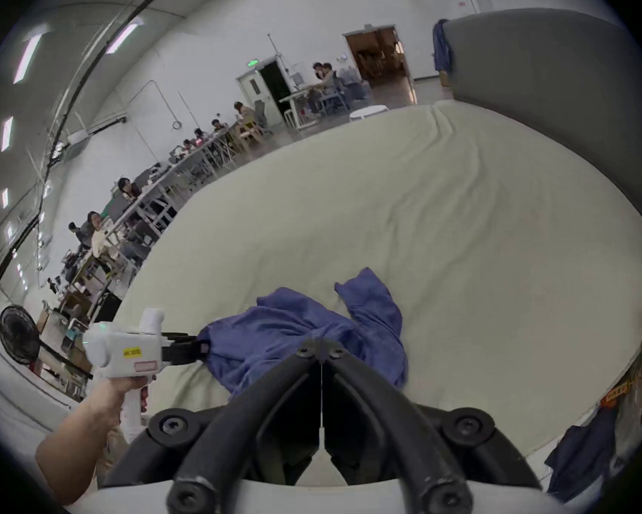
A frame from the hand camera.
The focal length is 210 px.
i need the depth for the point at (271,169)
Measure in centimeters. About 98.6 centimeters from the camera.
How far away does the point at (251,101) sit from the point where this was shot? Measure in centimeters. 525.9 centimeters or so.
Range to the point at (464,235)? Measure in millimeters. Roughly 326 millimeters from the viewpoint.
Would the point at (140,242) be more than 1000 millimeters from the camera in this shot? Yes.
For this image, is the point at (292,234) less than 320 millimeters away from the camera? No.
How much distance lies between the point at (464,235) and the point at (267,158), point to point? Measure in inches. It's about 46.8 inches.
